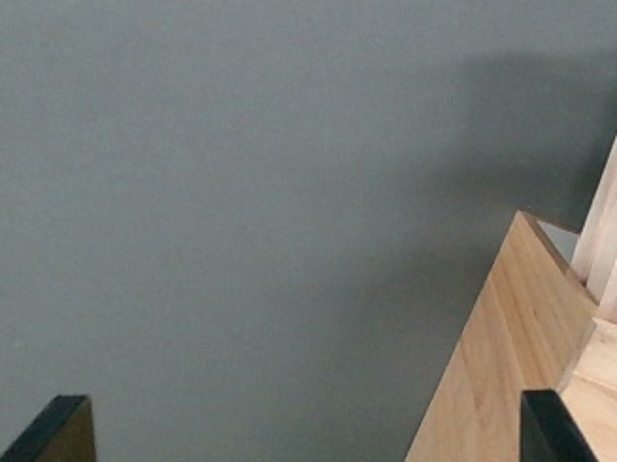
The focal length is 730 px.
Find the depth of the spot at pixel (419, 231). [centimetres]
60.7 cm
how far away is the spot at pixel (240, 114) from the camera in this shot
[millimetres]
585 mm
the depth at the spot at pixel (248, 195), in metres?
0.607 m
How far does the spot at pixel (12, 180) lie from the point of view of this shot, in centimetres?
61.9 cm
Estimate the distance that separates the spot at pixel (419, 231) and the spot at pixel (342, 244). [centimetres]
6.5 cm
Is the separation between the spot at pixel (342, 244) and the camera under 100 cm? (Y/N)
Y
